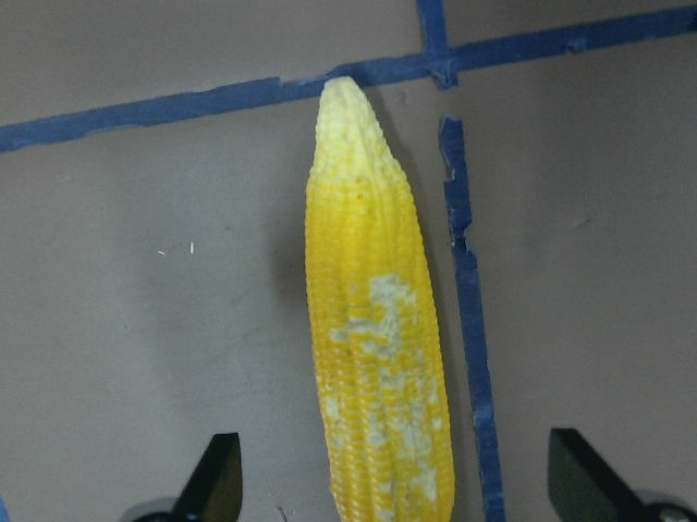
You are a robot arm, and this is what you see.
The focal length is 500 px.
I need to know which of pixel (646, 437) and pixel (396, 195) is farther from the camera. Pixel (646, 437).
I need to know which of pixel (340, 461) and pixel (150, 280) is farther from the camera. Pixel (150, 280).
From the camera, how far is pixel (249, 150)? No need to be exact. Around 8 inches.
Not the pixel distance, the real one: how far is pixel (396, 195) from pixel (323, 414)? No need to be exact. Around 3 inches.
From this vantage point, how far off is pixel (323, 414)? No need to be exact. Around 7 inches.
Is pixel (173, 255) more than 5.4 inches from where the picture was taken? Yes.
